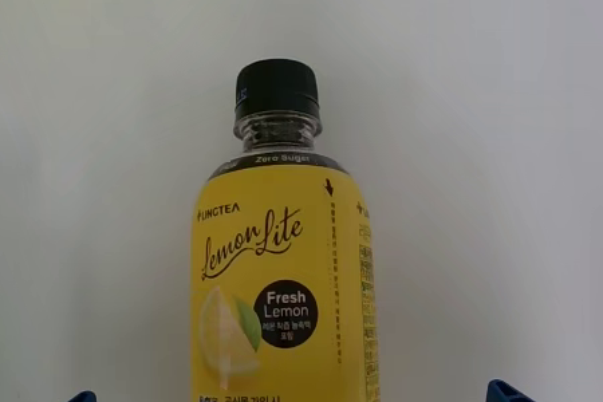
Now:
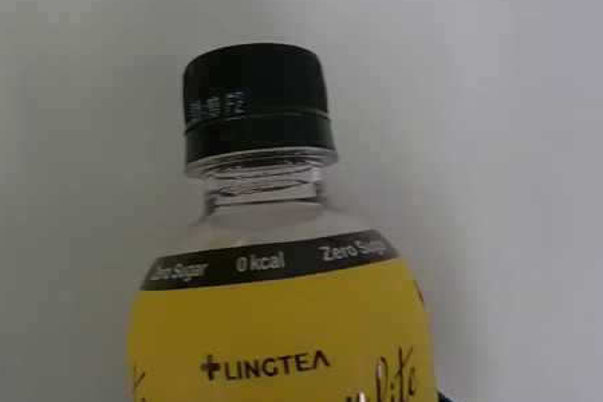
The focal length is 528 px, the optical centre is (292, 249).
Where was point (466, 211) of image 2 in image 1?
[472, 189]
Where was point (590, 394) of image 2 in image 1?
[560, 329]
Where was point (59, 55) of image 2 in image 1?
[221, 74]
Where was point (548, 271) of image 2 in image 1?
[530, 236]
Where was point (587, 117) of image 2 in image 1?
[563, 135]
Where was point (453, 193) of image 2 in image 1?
[463, 176]
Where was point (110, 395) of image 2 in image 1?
hidden
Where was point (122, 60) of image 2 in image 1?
hidden
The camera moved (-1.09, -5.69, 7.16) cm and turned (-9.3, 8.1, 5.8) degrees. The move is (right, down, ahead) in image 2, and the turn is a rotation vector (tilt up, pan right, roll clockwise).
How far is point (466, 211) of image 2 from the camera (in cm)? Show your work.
In image 1: (472, 189)
Lens distortion: small
Corrected for the turn = (472, 189) rotated by (9.3, -8.1, -5.8) degrees = (385, 89)
Parallax in y = 89 - 211 = -122 px
Pixels from centre = 89 - 249 = -160 px
Depth = (focal length · move down - pixels from centre · move ahead) / parallax = (528 · (-5.69) - (-160) · 7.16) / (-122) = (-3004.32 - (-1145.6)) / (-122) = -1858.72 / (-122) = 15.2 cm
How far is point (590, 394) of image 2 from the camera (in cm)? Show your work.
In image 1: (560, 329)
Lens distortion: small
Corrected for the turn = (560, 329) rotated by (9.3, -8.1, -5.8) degrees = (472, 219)
Parallax in y = 219 - 394 = -175 px
Pixels from centre = 219 - 249 = -30 px
Depth = (focal length · move down - pixels from centre · move ahead) / parallax = (528 · (-5.69) - (-30) · 7.16) / (-175) = (-3004.32 - (-214.8)) / (-175) = -2789.52 / (-175) = 15.9 cm
